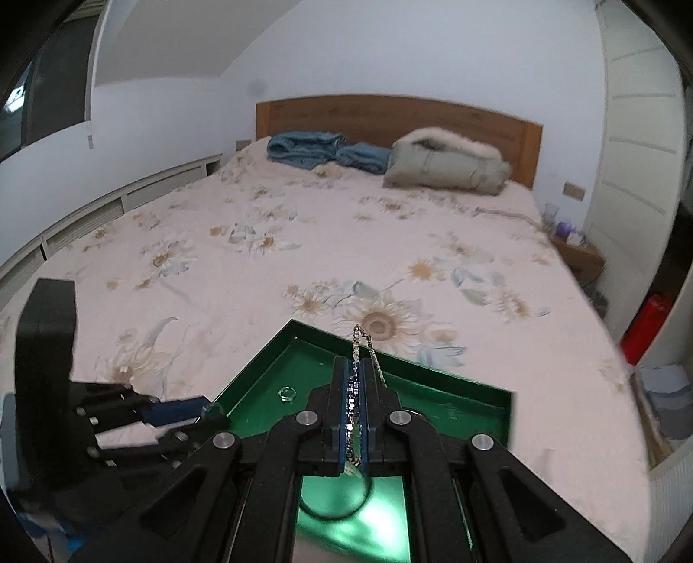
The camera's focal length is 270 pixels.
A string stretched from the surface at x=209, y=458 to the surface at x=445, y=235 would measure 73.2cm.
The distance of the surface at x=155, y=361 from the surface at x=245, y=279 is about 23.1cm.
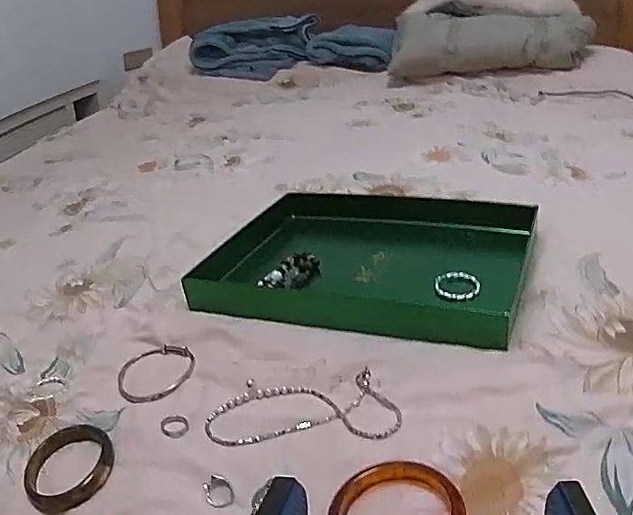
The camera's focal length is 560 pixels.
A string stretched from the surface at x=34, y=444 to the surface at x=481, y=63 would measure 135.2cm.
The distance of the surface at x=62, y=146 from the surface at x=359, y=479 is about 148.4cm.
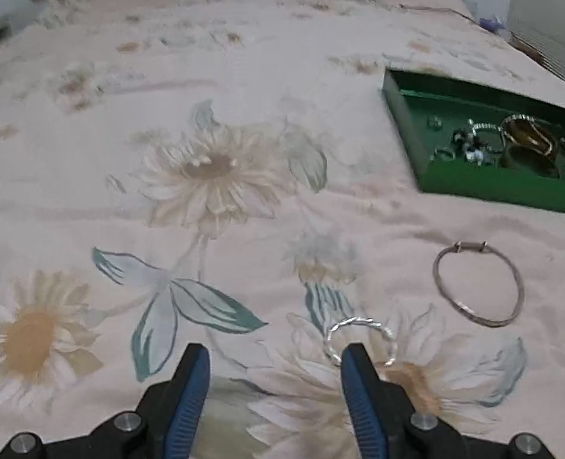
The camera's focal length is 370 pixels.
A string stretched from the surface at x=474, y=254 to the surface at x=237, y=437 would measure 19.5cm.
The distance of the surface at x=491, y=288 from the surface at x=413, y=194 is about 9.7cm.
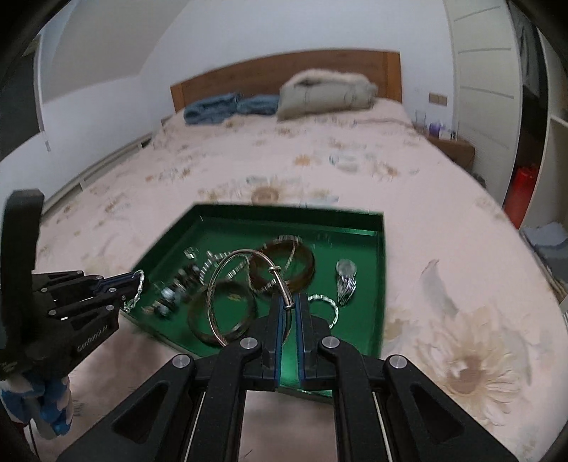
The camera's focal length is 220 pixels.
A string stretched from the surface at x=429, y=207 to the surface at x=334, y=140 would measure 45.5cm.
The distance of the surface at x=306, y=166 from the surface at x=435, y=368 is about 46.2cm.
